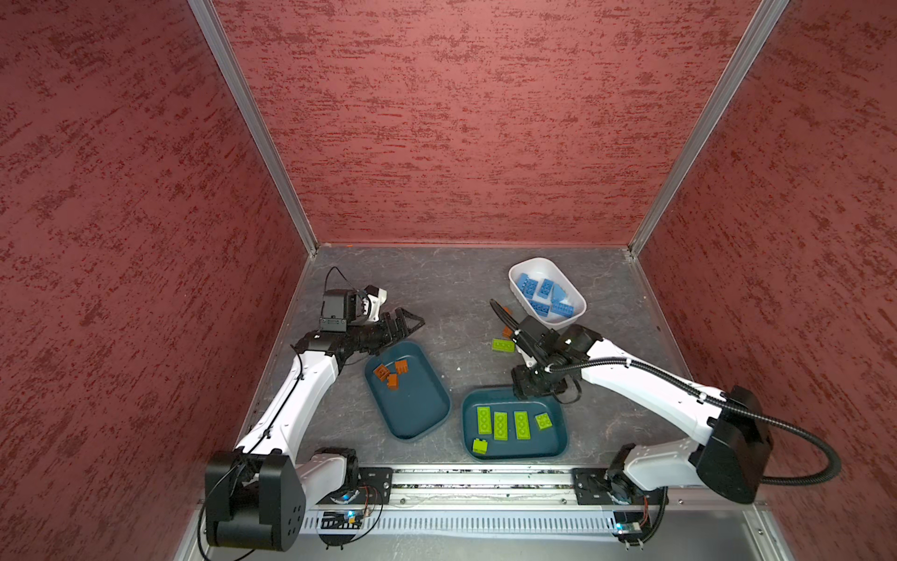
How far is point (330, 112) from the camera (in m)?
0.907
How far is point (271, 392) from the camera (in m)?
0.893
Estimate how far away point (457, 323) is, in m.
1.041
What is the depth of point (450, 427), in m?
0.836
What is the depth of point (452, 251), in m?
1.243
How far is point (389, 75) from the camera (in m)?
0.833
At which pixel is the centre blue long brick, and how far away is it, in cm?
(544, 290), 109.9 cm
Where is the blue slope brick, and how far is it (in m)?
(558, 293), 1.109 m
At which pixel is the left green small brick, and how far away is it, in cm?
(479, 446), 78.3 cm
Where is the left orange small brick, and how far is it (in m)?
(383, 373), 0.904 m
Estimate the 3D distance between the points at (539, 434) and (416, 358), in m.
0.369
